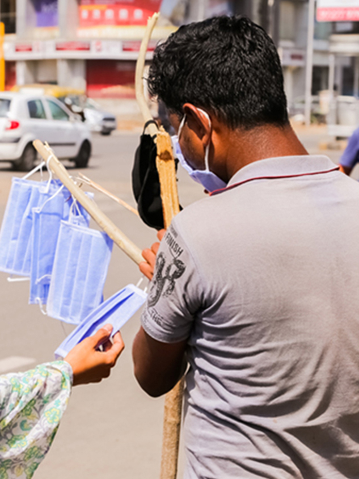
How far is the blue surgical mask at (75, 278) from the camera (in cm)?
263.3
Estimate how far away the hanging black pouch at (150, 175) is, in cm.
233.8
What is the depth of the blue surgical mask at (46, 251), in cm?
272.5
